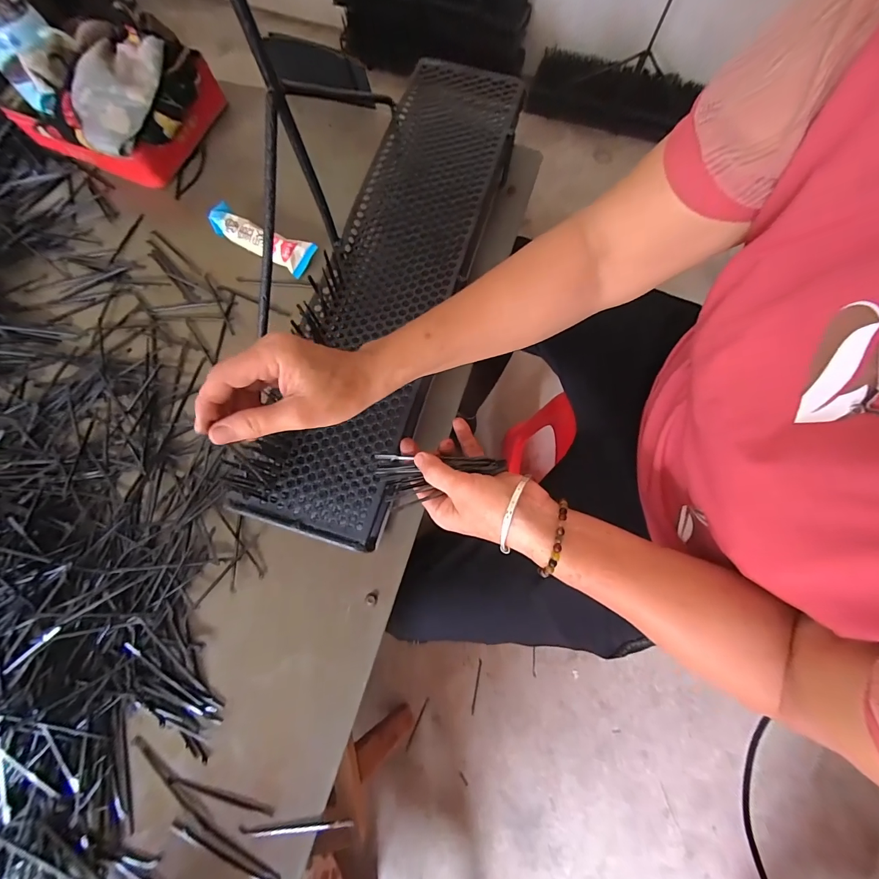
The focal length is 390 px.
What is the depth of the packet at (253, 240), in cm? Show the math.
Opposite edges: (210, 209), (310, 263)
Physical size ≈ 14.9 cm
Apparent size = sqrt((310 - 210)^2 + (263 - 209)^2) = 114 px
Distance = focal length * physical size / apparent size = 390 * 14.9 / 114 = 51.0 cm
